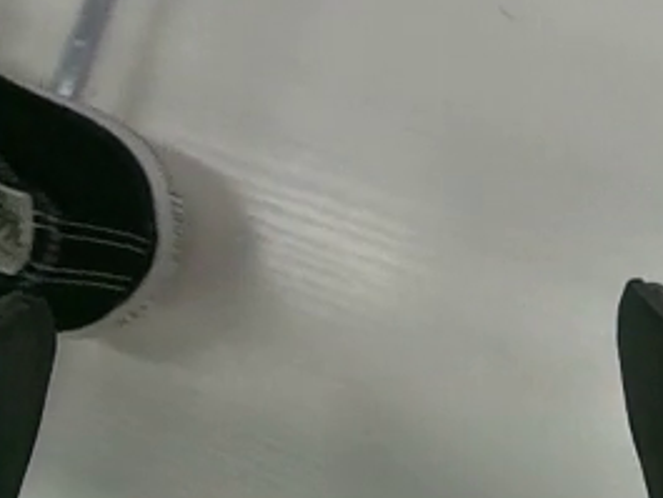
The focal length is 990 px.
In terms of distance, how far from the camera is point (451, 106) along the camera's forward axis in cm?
30.6

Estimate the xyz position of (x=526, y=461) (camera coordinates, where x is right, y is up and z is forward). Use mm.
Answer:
(58, -62, 295)

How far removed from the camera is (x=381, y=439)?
303 mm

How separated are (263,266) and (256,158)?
0.034 m

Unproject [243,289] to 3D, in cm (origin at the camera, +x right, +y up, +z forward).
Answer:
(-2.7, -1.2, 31.3)

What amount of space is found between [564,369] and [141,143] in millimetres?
145

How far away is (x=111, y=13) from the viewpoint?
12.92 inches

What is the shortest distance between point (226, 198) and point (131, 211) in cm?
4.4

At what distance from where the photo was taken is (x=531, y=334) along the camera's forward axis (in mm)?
297

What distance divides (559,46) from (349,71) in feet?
0.218

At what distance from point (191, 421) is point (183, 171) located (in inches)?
3.10

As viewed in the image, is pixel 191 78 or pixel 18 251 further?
pixel 191 78

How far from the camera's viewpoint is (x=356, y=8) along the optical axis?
0.314m

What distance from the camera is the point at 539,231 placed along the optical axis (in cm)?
29.9

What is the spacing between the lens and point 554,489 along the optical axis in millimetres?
293

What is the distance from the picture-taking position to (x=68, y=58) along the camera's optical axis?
0.329 meters

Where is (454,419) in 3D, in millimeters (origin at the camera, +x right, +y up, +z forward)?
(37, -51, 299)

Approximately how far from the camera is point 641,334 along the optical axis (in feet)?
0.453

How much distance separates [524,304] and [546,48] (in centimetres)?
7.9
